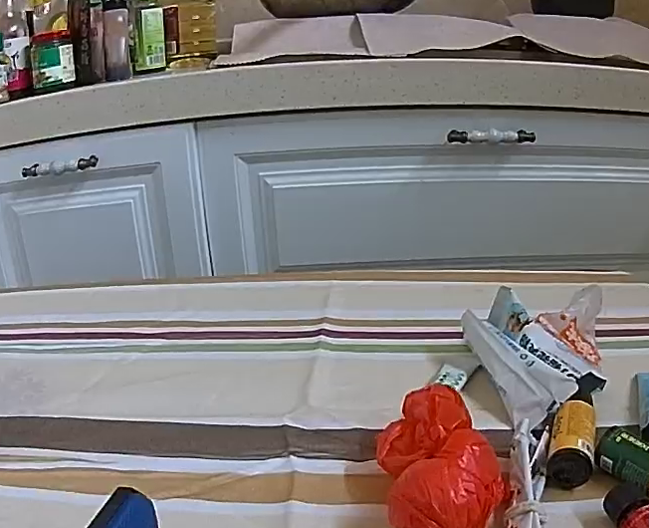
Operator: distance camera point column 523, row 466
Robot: About 27.0 cm
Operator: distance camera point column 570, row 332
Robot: About 38.3 cm
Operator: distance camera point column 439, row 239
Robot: About 85.2 cm
